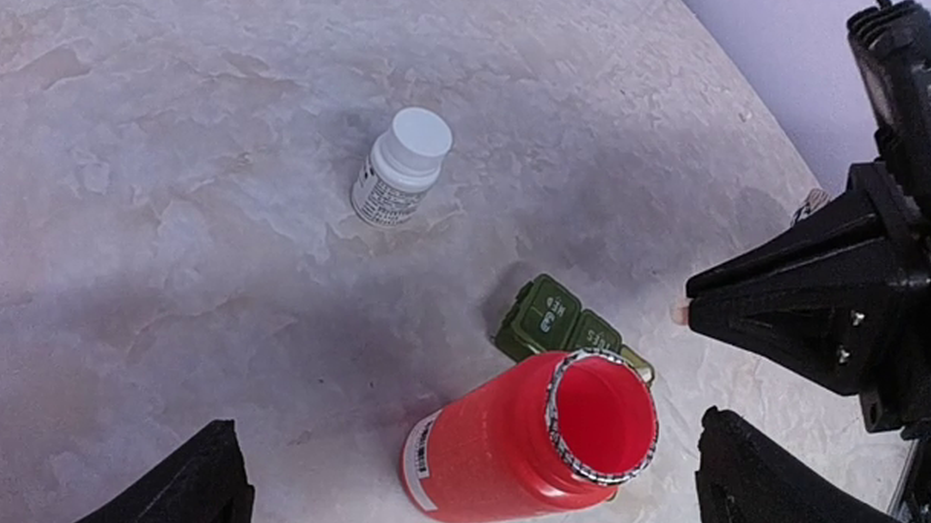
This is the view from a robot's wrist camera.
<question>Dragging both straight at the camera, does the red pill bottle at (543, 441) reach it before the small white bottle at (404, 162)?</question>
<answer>yes</answer>
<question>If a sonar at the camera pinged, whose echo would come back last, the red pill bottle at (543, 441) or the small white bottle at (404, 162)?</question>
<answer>the small white bottle</answer>
